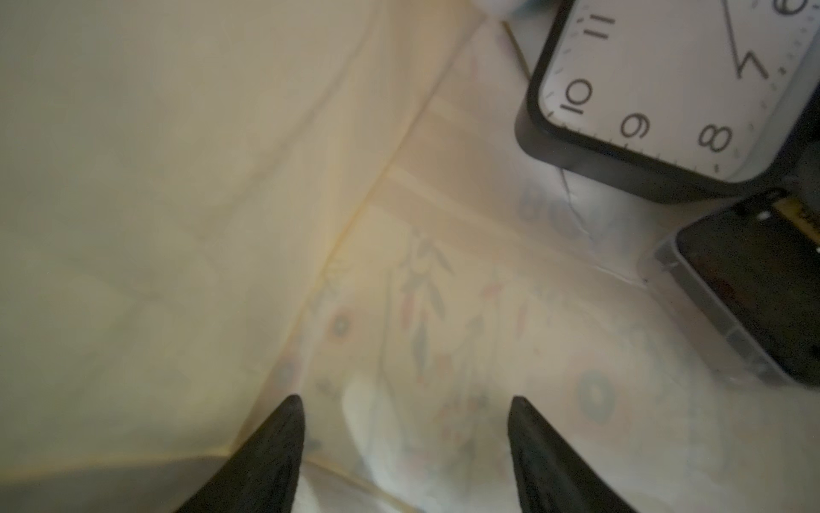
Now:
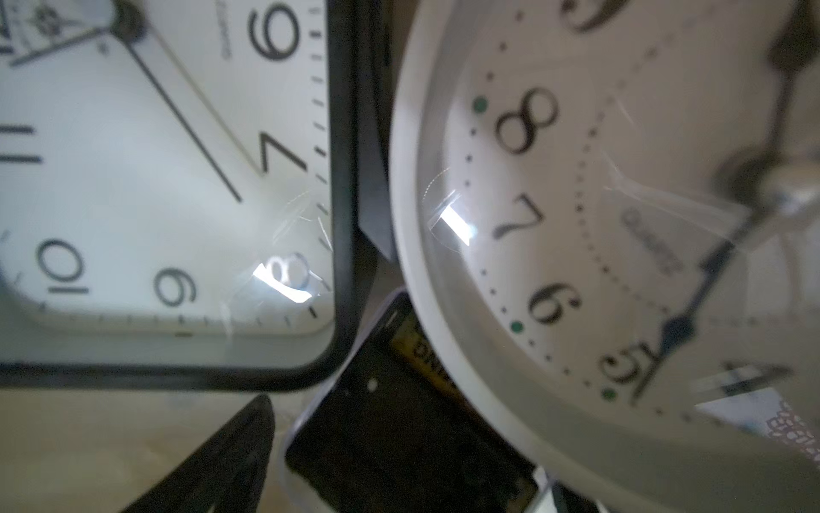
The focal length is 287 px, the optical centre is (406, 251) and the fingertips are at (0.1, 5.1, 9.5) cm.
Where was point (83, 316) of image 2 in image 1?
[569, 126]
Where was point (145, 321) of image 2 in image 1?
[603, 140]
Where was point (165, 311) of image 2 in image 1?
[619, 138]
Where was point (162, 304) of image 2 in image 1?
[620, 133]
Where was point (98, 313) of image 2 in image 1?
[578, 127]
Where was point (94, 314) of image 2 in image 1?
[576, 127]
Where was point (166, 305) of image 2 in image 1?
[622, 134]
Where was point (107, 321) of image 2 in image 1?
[581, 132]
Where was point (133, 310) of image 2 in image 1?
[600, 132]
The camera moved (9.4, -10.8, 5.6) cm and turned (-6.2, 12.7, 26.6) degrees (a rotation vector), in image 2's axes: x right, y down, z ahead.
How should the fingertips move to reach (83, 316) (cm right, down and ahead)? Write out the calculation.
In image 1: (569, 126)
Lens distortion: small
With the camera's turn undone = (569, 126) rotated by (6.2, -12.7, -26.6) degrees = (426, 52)
Shift in x = 426 − 83 = 343 px
Pixels from centre = 426 − 406 = 20 px
Depth = (focal length × move right − pixels from centre × move ahead) / shift = (287 × 9.4 − 20 × 5.6) / 343 = (2697.8 − 112) / 343 = 2585.8 / 343 = 7.5 cm
Right of the camera = (x − centre x) × depth / focal length = (83 − 406) × 7.5 / 287 = -8.4 cm
Down from the camera = (y − centre y) × depth / focal length = (316 − 251) × 7.5 / 287 = 1.7 cm
From the fingertips = (right, down, depth) − fingertips = (-8.4, 1.7, 7.5) − (0.1, 5.1, 9.5) = (-8.5, -3.4, -2.0) cm
Between the fingers? no
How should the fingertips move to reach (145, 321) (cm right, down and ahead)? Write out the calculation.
In image 1: (603, 140)
Lens distortion: small
With the camera's turn undone = (603, 140) rotated by (6.2, -12.7, -26.6) degrees = (460, 55)
Shift in x = 460 − 145 = 315 px
Pixels from centre = 460 − 406 = 54 px
Depth = (focal length × move right − pixels from centre × move ahead) / shift = (287 × 9.4 − 54 × 5.6) / 315 = (2697.8 − 302.4) / 315 = 2395.4 / 315 = 7.6 cm
Right of the camera ≈ -6.9 cm
Down from the camera ≈ 1.7 cm
From the fingertips = (right, down, depth) − fingertips = (-6.9, 1.7, 7.6) − (0.1, 5.1, 9.5) = (-7.0, -3.4, -1.9) cm
Between the fingers? no
